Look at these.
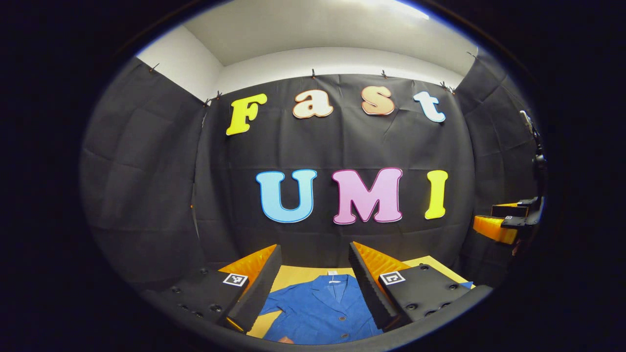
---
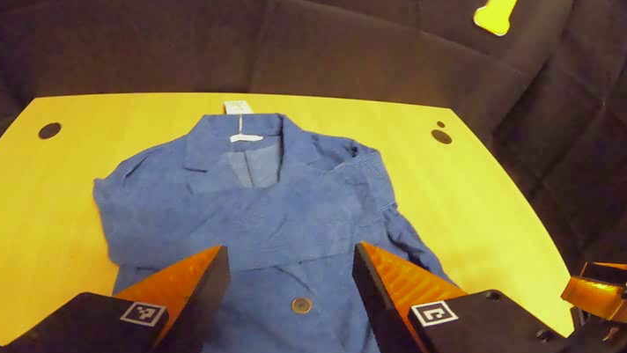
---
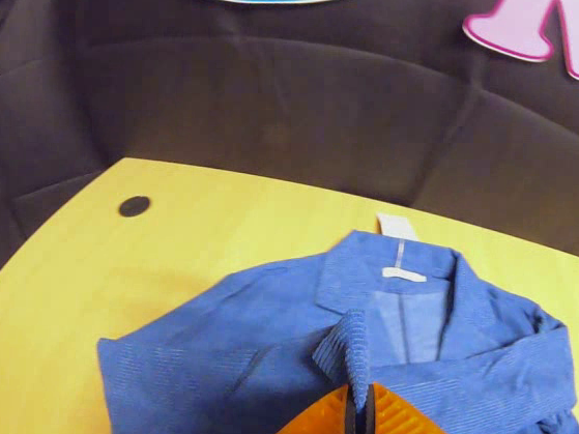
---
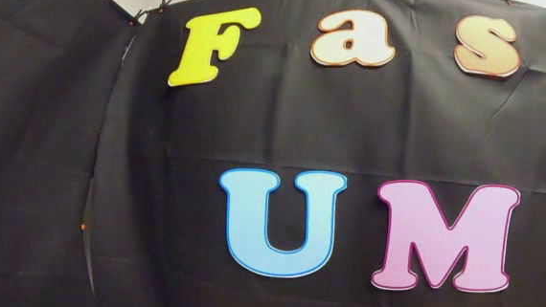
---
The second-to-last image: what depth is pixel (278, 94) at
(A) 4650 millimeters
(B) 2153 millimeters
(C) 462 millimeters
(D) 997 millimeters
(C) 462 millimeters
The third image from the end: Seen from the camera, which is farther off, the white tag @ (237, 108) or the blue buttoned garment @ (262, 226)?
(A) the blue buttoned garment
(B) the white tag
(B) the white tag
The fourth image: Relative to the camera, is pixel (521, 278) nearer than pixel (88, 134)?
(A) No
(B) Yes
(B) Yes
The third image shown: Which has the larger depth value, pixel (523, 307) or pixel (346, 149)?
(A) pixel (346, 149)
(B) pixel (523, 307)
(A) pixel (346, 149)
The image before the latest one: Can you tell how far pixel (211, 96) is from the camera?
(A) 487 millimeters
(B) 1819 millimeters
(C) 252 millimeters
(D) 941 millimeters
(A) 487 millimeters
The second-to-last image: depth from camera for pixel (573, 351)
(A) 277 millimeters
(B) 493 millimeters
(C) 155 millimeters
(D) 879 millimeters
(A) 277 millimeters
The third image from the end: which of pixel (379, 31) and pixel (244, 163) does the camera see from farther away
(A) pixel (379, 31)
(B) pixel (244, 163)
(A) pixel (379, 31)
